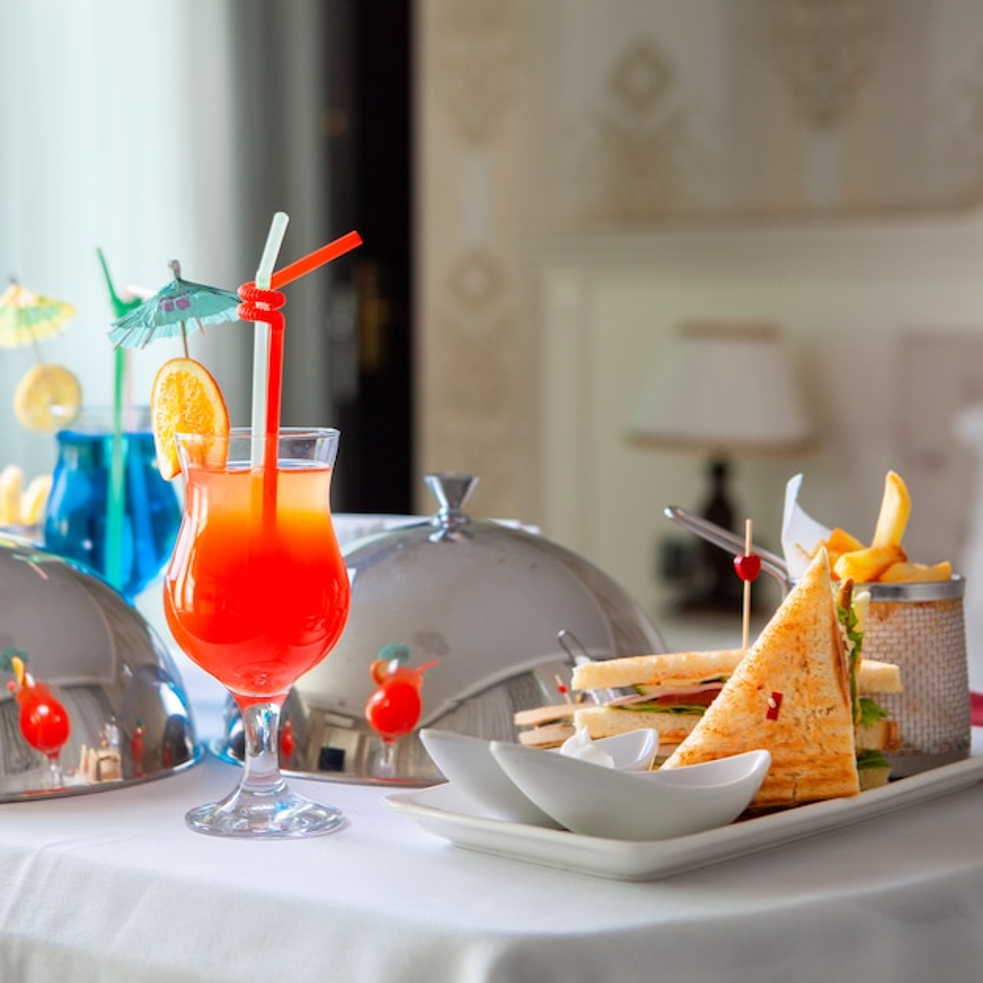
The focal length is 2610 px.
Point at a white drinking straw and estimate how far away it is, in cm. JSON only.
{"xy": [263, 338], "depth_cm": 125.7}
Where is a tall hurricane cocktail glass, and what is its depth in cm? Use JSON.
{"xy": [258, 602], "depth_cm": 126.8}
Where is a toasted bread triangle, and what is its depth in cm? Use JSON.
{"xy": [798, 697], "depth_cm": 126.2}
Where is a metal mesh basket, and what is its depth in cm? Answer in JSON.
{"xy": [924, 669], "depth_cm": 136.8}
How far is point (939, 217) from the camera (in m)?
3.787
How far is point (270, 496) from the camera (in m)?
1.275
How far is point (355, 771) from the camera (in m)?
1.395
